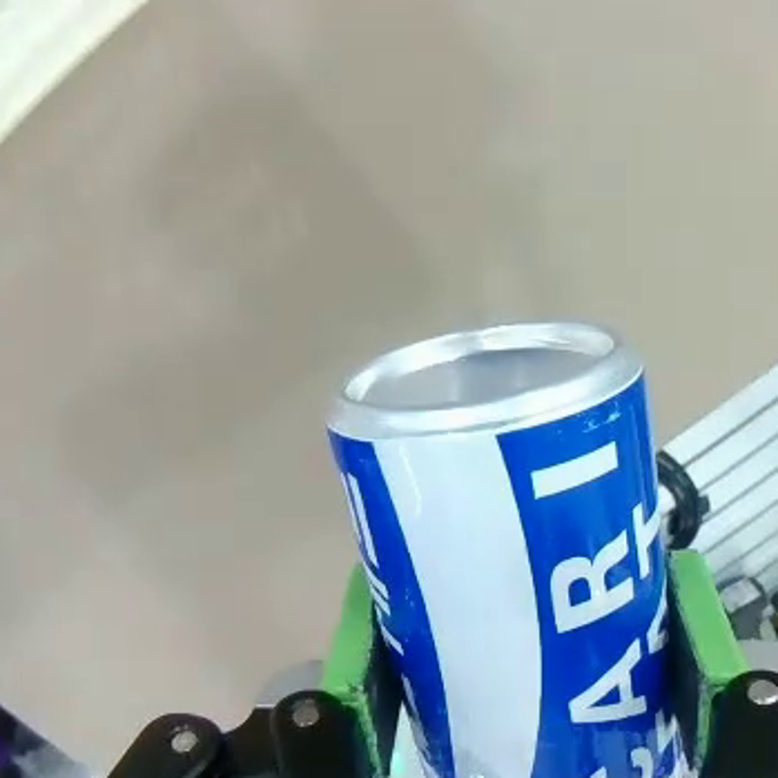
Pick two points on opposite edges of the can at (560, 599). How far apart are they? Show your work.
True size ≈ 4.5 cm
Edge pixels: (377, 623), (666, 586)
Size in pixels = √((666 − 377)² + (623 − 586)²) = 291 px
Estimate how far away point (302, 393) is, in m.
0.410
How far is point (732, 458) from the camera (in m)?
0.642
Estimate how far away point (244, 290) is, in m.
0.383
